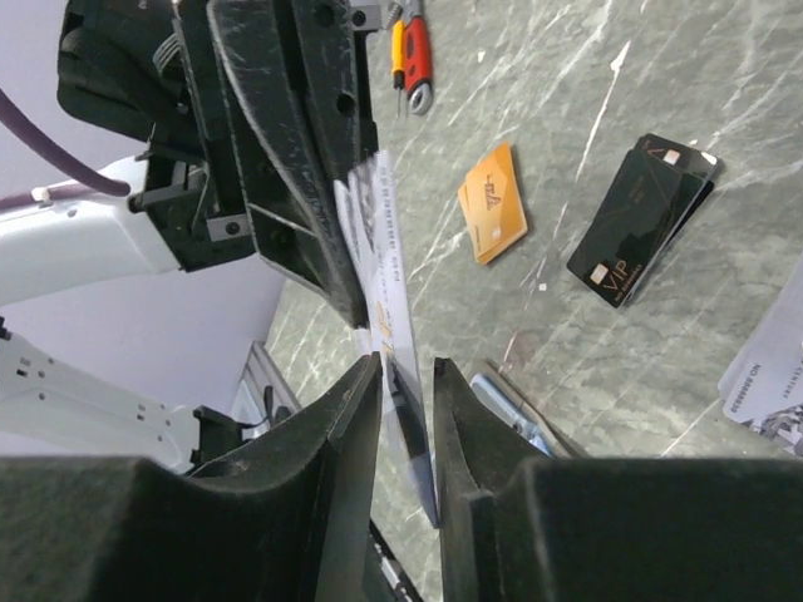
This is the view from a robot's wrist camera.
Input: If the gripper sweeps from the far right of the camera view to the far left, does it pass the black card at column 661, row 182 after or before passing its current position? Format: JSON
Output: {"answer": "before"}
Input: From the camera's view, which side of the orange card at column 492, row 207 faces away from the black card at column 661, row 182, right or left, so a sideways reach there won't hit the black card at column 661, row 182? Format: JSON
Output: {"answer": "left"}
